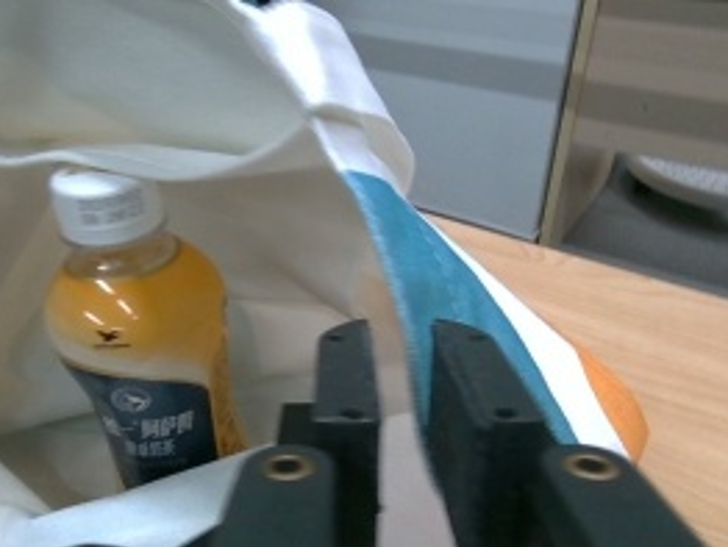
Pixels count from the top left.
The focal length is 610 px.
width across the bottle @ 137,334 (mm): 55
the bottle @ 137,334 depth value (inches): 7
